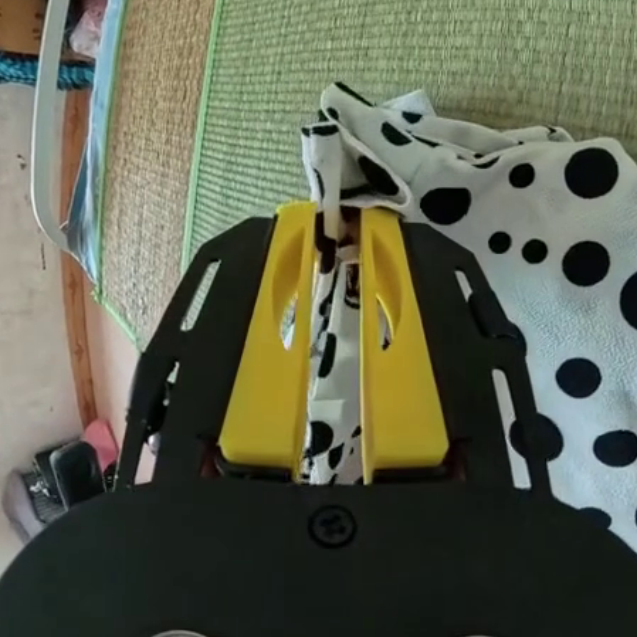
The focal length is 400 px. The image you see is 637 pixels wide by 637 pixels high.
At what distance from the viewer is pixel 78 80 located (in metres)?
1.176

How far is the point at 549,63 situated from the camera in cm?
10.6

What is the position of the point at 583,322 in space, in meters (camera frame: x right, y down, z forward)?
(0.085, 0.005, 0.113)

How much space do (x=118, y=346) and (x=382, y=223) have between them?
81.29 inches

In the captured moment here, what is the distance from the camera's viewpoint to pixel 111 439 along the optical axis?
2283 millimetres

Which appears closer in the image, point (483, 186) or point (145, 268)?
point (483, 186)

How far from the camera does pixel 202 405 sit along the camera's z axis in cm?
7.2

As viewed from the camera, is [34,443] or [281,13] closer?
[281,13]

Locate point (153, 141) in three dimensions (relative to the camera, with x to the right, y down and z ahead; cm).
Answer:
(-14.6, -14.8, 30.3)

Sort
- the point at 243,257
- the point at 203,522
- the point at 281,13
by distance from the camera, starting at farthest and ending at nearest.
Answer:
the point at 281,13, the point at 243,257, the point at 203,522

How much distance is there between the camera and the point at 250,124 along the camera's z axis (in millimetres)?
214

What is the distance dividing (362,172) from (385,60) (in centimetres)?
7.7

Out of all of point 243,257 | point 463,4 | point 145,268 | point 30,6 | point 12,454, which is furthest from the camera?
point 12,454

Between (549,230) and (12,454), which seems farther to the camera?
(12,454)

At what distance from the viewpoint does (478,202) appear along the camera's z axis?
12.3cm

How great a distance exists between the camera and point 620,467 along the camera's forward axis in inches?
4.57

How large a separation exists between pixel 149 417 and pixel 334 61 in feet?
0.579

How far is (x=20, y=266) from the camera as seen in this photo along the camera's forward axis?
1737mm

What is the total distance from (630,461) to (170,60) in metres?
0.384

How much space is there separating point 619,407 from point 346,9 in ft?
0.681

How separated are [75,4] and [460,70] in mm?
1464

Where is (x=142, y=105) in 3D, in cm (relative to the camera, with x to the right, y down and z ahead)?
(-16.7, -18.9, 30.9)

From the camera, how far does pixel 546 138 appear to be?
0.111m
